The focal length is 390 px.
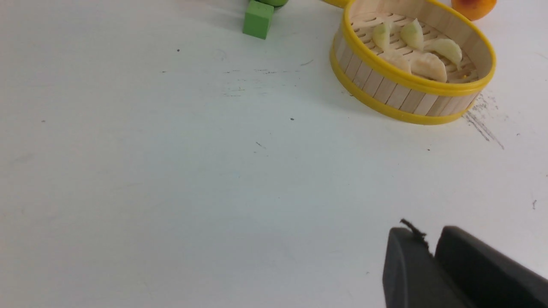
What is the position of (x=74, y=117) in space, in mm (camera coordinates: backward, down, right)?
(-415, -44, -215)

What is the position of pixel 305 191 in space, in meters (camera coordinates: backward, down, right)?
(-0.415, 0.035, 0.032)

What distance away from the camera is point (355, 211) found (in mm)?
412

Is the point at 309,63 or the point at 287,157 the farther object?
the point at 309,63

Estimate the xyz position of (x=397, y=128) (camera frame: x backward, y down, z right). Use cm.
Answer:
(-50.7, -4.0, 15.9)

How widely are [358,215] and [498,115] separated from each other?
31.2cm

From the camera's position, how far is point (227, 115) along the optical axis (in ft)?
1.516

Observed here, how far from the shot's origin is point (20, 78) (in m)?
0.434

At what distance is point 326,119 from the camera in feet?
1.614

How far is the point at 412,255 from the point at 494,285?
19 millimetres

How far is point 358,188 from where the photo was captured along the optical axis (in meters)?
0.433

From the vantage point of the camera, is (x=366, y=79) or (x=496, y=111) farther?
(x=496, y=111)

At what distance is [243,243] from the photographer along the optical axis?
0.364 meters

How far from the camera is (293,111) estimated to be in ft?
1.602

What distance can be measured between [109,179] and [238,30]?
12.05 inches

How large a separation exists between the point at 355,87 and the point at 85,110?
334mm

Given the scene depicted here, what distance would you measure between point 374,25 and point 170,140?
1.213 ft

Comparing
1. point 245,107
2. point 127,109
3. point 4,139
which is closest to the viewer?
point 4,139

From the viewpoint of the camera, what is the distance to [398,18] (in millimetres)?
624

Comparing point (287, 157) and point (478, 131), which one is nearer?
point (287, 157)

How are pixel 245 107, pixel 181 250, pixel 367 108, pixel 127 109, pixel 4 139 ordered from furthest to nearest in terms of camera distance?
1. pixel 367 108
2. pixel 245 107
3. pixel 127 109
4. pixel 4 139
5. pixel 181 250

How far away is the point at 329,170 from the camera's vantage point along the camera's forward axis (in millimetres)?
441

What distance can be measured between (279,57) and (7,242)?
0.389 metres
